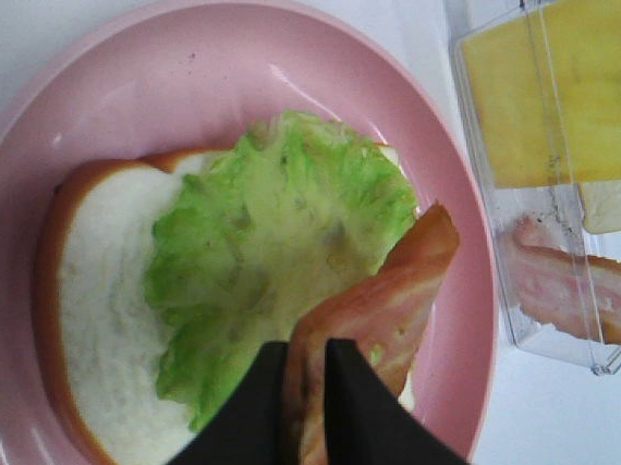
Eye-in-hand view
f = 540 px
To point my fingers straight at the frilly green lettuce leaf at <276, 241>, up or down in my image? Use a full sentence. The gripper, to aim squarely at the frilly green lettuce leaf at <276, 241>, must move in the image up.
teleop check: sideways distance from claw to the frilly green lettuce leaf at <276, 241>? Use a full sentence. The side-to-side move that centers the gripper on the frilly green lettuce leaf at <276, 241> is 0.008 meters left.
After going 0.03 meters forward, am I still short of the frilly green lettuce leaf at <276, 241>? yes
